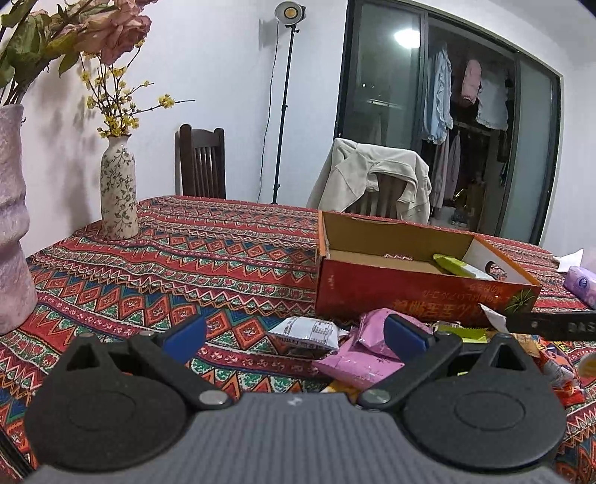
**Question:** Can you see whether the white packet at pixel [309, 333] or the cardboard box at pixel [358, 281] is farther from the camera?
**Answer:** cardboard box

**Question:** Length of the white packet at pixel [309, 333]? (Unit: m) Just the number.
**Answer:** 0.057

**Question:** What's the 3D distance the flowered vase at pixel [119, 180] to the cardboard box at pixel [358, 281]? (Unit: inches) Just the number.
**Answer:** 16.8

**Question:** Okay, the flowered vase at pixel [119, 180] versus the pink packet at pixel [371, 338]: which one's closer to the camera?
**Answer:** pink packet

